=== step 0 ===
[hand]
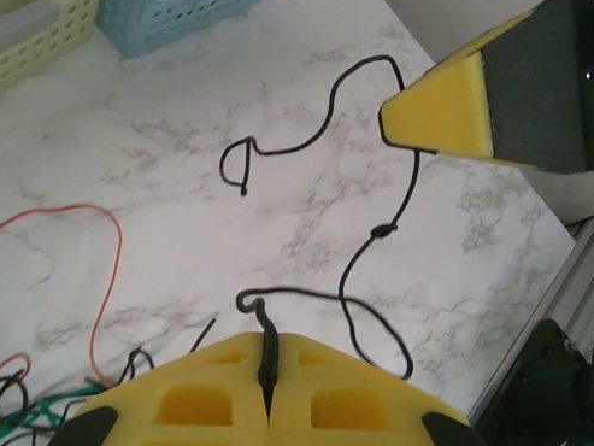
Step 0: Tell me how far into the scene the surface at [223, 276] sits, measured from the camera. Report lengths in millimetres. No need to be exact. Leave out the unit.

365

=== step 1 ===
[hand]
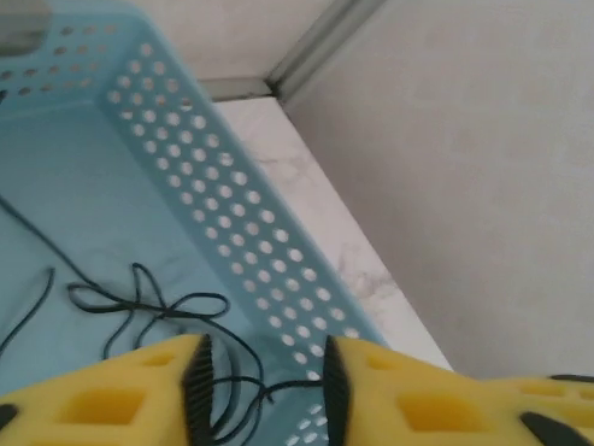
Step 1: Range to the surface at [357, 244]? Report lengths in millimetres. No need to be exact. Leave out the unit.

472

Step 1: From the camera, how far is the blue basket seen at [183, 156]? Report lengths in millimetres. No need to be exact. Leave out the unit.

310

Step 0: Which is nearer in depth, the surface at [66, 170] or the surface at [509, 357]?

surface at [66, 170]

